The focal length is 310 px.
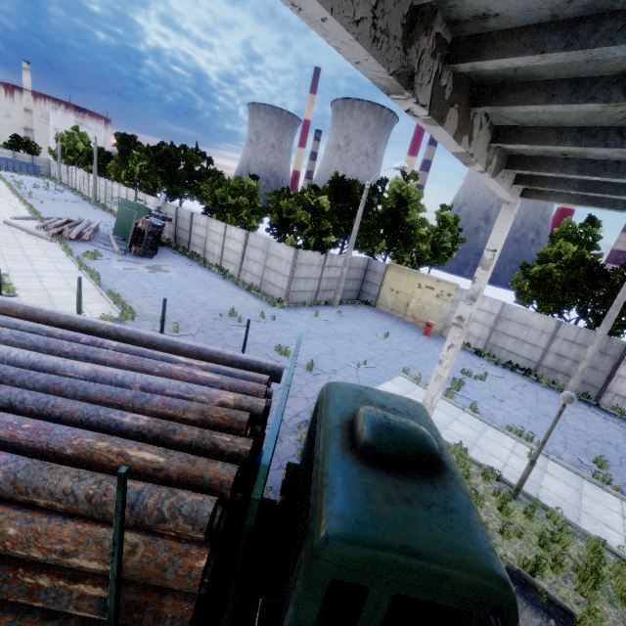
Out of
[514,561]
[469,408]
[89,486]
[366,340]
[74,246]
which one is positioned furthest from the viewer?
[74,246]

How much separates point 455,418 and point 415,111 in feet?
37.7

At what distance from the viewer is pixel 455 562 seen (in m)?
2.61

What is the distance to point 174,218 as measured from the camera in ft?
101

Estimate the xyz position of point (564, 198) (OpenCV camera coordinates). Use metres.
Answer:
(5.93, -2.71, 7.37)

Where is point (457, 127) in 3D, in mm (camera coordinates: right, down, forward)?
(2056, -2642, 4461)

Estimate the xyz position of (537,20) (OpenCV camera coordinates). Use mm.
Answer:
(2236, -2917, 3117)

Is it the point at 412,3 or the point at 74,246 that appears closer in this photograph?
the point at 412,3

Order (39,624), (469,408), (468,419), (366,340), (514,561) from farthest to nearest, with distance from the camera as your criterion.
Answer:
1. (366,340)
2. (469,408)
3. (468,419)
4. (514,561)
5. (39,624)

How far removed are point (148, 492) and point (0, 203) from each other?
41.5 meters

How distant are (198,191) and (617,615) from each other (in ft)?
129

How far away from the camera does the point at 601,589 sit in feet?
22.4

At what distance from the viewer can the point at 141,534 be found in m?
2.58

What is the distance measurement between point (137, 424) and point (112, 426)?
238 mm

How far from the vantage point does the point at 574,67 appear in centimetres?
357

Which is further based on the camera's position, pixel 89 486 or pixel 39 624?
pixel 39 624

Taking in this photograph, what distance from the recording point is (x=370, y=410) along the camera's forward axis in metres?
3.96

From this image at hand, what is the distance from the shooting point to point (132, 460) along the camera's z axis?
2883 millimetres

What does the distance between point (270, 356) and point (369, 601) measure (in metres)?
11.0

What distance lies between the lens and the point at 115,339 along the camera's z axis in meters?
5.12

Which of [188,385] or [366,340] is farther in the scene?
[366,340]

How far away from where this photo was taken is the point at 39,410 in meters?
3.27

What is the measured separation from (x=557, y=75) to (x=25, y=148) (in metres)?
96.1
